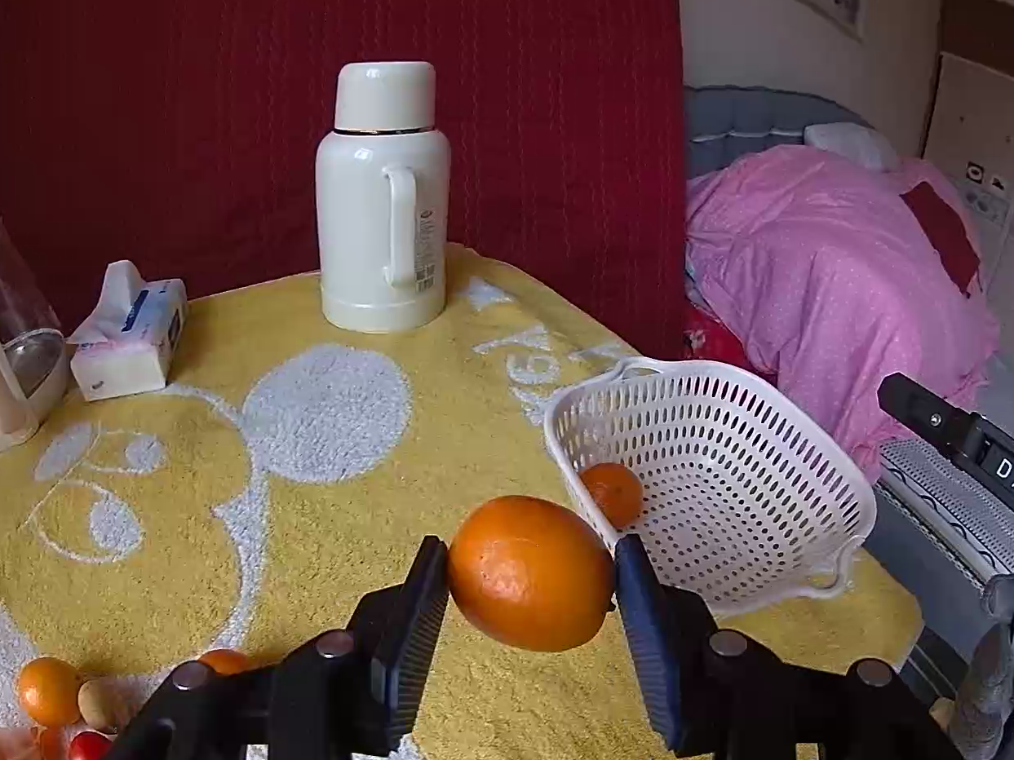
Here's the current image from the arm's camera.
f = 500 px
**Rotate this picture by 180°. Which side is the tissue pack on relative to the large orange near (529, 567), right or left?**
right

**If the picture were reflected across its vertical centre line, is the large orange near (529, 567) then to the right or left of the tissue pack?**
left

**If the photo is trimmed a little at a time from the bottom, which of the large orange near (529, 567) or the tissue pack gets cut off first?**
the large orange

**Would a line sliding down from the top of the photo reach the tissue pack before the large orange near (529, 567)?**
yes

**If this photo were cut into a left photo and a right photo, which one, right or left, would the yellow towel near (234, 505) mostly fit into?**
left

